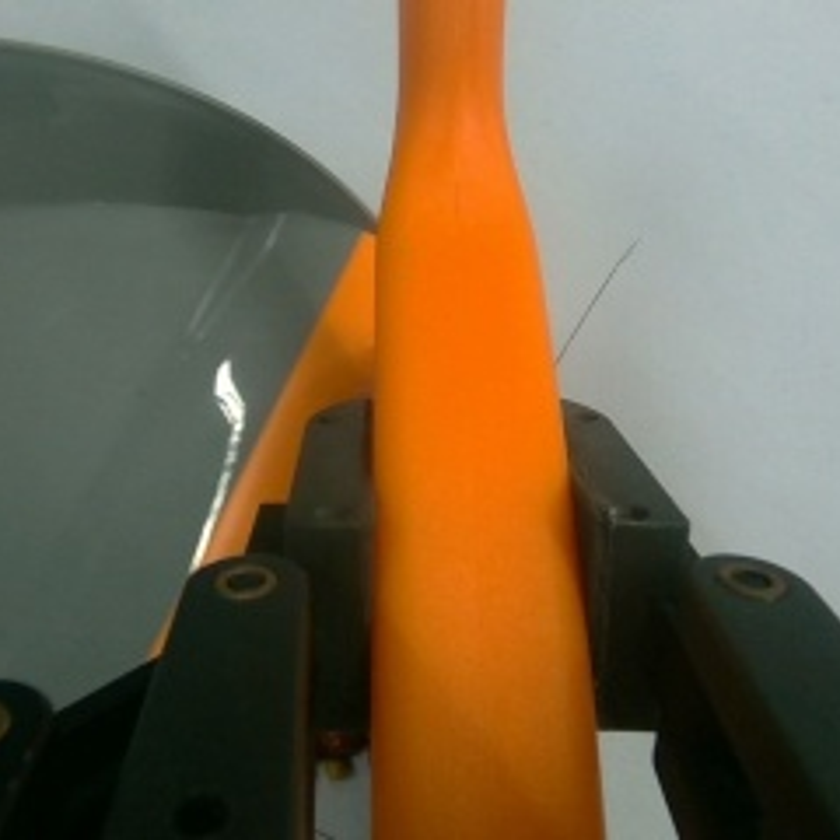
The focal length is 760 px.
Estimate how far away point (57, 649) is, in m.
0.138
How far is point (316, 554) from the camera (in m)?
0.077
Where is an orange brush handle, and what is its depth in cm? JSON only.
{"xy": [484, 719], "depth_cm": 7.2}
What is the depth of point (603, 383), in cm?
17.2
